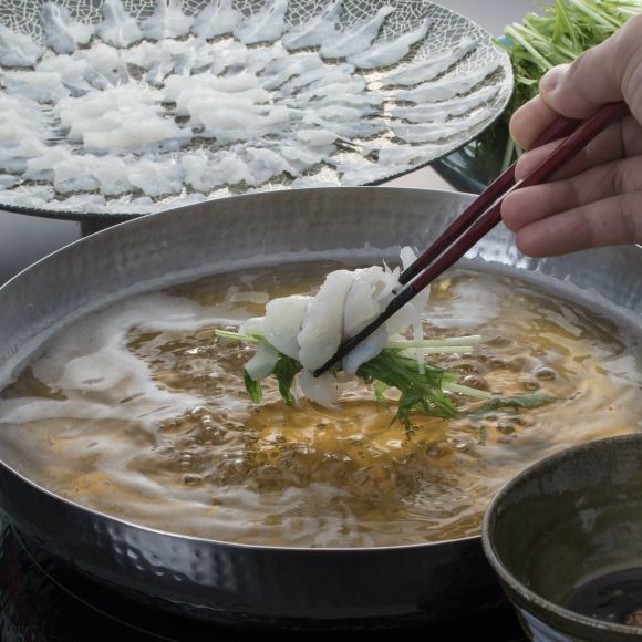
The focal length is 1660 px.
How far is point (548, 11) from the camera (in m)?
1.203
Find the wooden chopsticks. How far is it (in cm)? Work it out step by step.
Position in the image: (485, 216)
Opposite edges: (314, 373), (624, 103)
Size in the image = √((624 - 314)² + (373 - 103)²) = 411 px
Actual size ≈ 16.9 cm
Depth = focal length × actual size / size in the image = 1660 × 16.9 / 411 = 68.3 cm
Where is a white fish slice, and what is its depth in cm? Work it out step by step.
Position in the image: (445, 106)
Opposite edges: (394, 117), (498, 92)
Size in the image = √((498 - 394)² + (117 - 92)²) = 107 px
Actual size ≈ 6.7 cm
Depth = focal length × actual size / size in the image = 1660 × 6.7 / 107 = 103.9 cm
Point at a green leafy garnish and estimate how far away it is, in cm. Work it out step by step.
Position in the image: (399, 376)
Opposite edges: (216, 333), (555, 400)
Size in the image = √((555 - 216)² + (400 - 333)²) = 346 px
Actual size ≈ 14.4 cm
Depth = focal length × actual size / size in the image = 1660 × 14.4 / 346 = 69.1 cm
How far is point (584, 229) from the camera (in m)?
0.722
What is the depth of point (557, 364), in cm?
75.1
